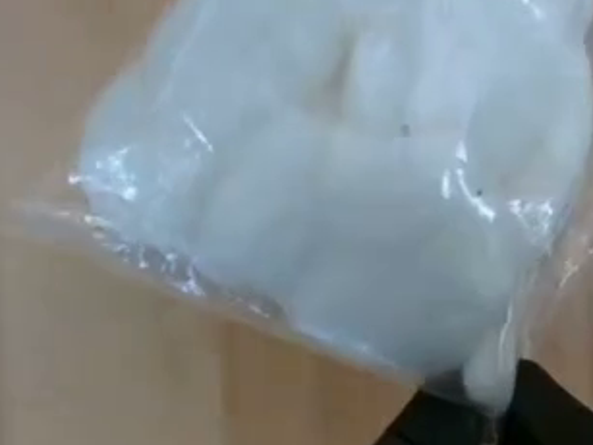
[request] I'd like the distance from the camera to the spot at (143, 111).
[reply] 9.7 cm
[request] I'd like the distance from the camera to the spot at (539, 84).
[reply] 8.9 cm
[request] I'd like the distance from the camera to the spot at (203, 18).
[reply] 9.8 cm
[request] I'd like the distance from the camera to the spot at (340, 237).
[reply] 9.0 cm
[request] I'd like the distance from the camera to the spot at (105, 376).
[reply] 13.4 cm
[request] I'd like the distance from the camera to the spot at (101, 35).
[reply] 14.1 cm
